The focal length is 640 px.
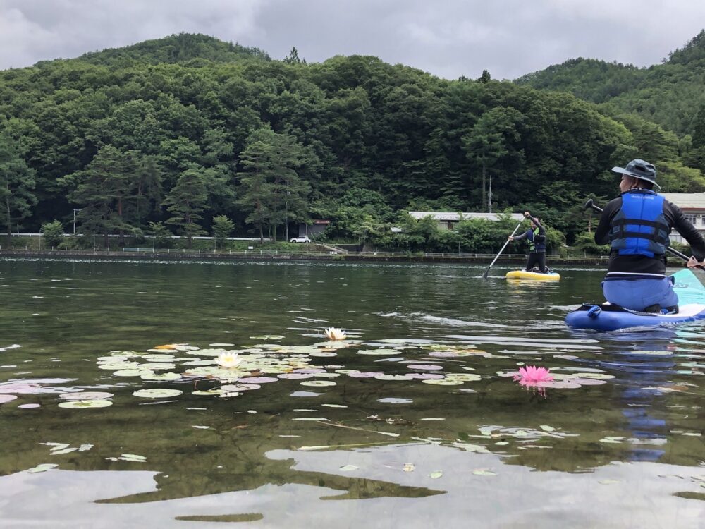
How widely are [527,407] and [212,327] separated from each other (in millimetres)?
4693

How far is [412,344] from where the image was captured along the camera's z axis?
6.20 meters

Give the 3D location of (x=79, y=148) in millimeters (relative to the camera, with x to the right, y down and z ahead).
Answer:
(-29229, -12408, 68312)

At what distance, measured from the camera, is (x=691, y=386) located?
4.29 metres

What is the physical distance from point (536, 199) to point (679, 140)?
2272 cm

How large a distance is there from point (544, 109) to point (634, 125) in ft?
50.3

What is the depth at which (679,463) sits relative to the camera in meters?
2.66

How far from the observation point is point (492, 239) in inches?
2203

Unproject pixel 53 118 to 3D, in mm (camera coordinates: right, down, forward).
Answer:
(-33347, -16260, 71312)

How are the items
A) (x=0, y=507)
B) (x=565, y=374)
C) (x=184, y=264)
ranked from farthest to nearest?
(x=184, y=264), (x=565, y=374), (x=0, y=507)

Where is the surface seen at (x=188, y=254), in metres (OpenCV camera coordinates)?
(-14.31, -0.83, 55.75)

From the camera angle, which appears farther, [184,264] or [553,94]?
[553,94]

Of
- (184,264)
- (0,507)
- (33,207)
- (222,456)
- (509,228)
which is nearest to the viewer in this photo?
(0,507)

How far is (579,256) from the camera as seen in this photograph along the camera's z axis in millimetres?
53844

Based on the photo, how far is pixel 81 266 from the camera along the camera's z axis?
28.9 meters

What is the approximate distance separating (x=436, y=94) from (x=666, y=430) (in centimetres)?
7888

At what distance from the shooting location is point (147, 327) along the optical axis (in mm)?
7453

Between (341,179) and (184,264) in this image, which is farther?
(341,179)

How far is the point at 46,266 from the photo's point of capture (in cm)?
2797

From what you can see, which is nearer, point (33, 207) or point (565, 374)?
point (565, 374)

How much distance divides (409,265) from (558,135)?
125 feet

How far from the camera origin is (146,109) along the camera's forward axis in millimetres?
71688

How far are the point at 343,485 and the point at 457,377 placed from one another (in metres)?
2.20
